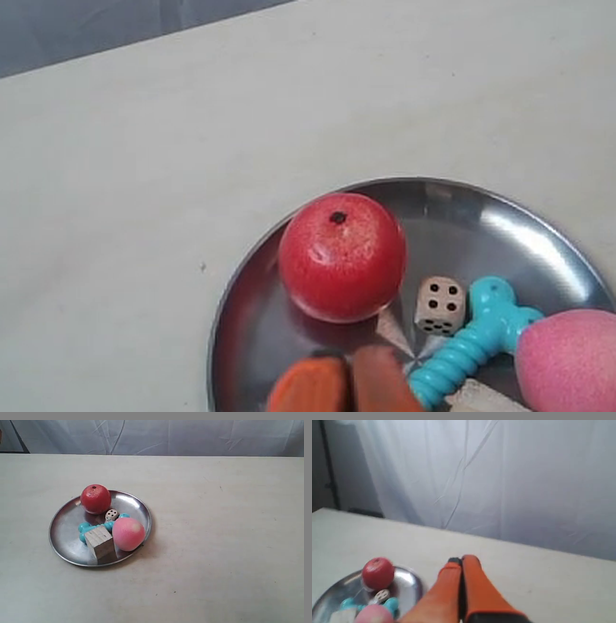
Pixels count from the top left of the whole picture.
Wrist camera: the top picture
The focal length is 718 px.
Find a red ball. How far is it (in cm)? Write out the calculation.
Position in the image: (339, 257)
Edges: (342, 192), (342, 323)
Apparent span = 323 - 192 = 131 px
Actual span ≈ 8.1 cm
Depth = focal length × actual span / apparent span = 718 × 8.1 / 131 = 44.4 cm
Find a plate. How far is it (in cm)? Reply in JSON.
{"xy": [524, 217], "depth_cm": 50.2}
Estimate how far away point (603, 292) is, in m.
0.47
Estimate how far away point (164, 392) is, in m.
0.46
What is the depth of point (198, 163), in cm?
56.2
